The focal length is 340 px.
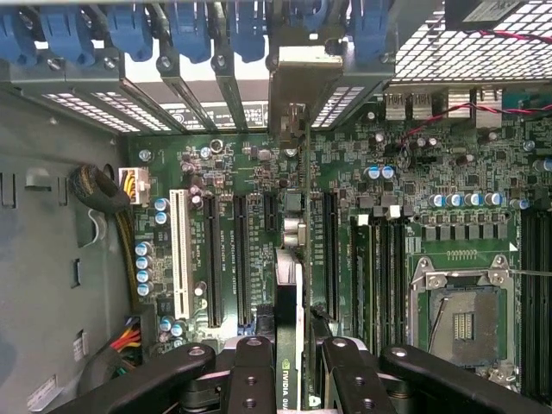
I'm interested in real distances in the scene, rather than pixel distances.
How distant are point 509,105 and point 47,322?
0.302 metres

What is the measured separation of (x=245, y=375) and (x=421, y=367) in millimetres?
47

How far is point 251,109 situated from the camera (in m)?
0.182

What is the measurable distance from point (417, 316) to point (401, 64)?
169 mm

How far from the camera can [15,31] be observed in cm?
11.0

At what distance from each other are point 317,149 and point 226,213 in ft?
0.254

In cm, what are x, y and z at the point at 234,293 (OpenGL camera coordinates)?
(-2.9, -5.8, -23.7)

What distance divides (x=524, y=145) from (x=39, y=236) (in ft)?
0.991

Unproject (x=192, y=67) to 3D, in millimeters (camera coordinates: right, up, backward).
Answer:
(-31, 53, -126)

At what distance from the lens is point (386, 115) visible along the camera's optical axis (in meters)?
0.220

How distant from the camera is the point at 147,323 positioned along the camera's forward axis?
0.222 m

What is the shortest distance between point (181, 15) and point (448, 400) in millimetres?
135

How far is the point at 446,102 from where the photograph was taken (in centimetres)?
21.1

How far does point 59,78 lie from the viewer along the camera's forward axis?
0.407 ft

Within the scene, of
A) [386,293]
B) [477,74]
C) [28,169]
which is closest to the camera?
[28,169]

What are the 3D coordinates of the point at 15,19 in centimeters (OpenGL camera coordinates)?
(-8.5, 6.3, -11.1)

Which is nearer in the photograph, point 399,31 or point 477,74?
point 399,31

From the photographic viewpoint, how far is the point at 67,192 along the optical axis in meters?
0.172

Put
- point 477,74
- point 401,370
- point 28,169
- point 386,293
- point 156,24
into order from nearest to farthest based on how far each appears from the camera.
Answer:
1. point 401,370
2. point 156,24
3. point 28,169
4. point 477,74
5. point 386,293

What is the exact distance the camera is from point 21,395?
0.445 ft

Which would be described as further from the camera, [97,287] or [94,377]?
[97,287]

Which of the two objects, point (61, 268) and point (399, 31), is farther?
point (61, 268)

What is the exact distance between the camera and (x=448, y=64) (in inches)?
6.78
